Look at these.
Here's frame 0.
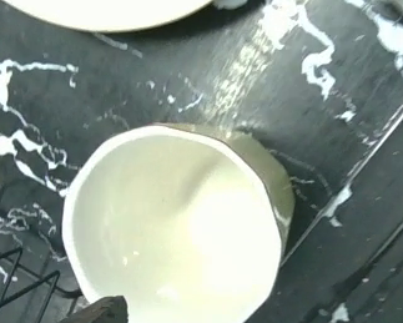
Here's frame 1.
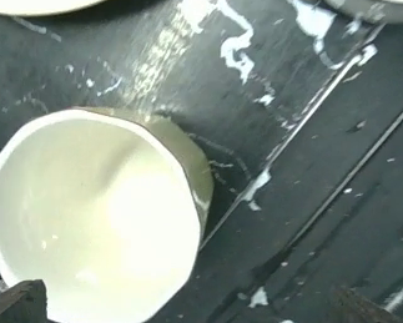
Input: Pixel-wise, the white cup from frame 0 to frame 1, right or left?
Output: left
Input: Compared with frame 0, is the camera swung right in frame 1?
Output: yes
